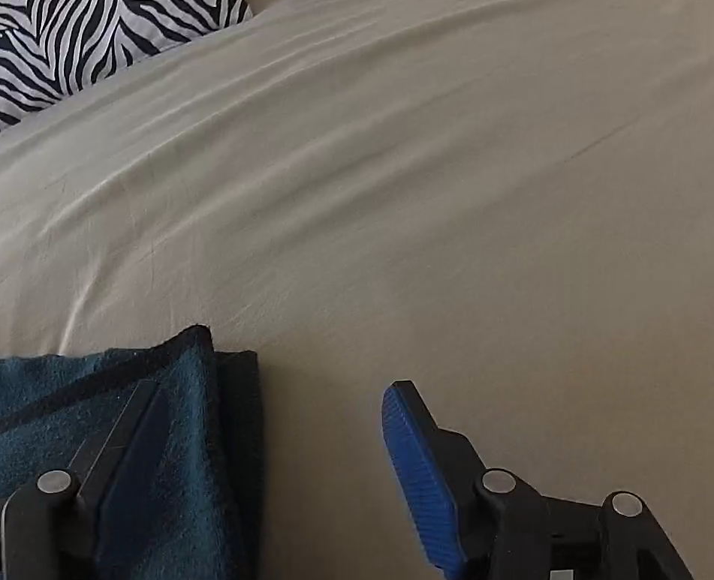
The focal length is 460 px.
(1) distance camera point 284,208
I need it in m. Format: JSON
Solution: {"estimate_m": 0.231}
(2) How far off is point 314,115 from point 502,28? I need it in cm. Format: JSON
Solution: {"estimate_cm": 17.2}
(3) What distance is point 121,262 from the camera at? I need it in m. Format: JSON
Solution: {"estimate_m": 0.232}
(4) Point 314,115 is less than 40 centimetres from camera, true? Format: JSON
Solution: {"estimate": true}
